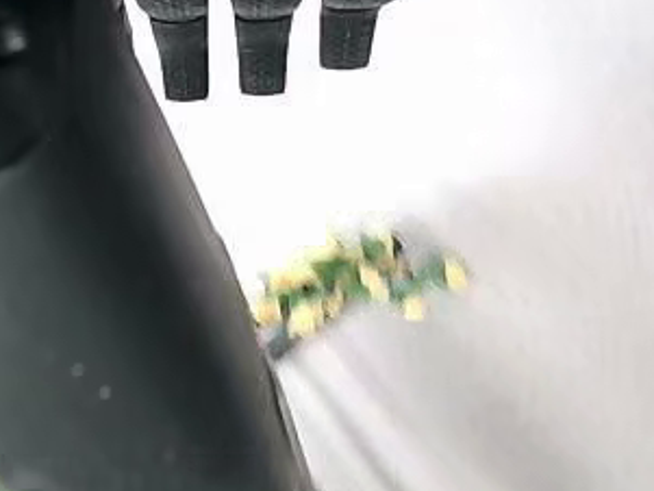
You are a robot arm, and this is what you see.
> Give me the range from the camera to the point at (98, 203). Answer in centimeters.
about 6.1cm
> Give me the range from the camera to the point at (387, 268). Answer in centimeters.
about 79.1cm
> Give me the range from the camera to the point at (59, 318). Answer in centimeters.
about 6.5cm
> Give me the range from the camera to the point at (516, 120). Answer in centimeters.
about 69.0cm
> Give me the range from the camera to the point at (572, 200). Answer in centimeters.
about 69.5cm
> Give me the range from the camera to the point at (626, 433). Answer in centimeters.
about 75.1cm
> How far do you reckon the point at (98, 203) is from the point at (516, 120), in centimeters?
about 67.2cm
